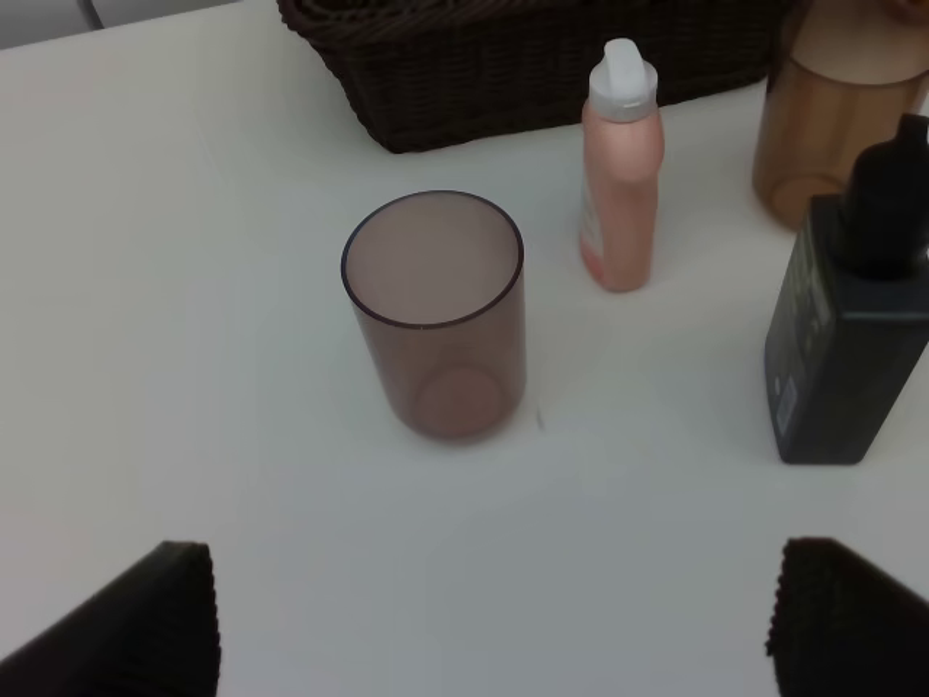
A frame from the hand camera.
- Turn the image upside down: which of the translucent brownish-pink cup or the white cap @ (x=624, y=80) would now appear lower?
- The white cap.
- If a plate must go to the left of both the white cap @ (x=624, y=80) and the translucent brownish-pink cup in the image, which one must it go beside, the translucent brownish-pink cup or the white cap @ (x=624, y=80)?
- The translucent brownish-pink cup.
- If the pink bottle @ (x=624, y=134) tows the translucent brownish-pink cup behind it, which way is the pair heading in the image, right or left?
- Right.
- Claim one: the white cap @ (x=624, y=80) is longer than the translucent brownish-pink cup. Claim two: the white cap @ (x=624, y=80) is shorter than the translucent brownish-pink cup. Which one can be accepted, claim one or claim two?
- Claim two.
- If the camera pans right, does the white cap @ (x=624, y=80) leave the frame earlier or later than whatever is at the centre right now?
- Later.
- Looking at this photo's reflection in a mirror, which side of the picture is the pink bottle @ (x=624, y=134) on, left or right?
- Left.
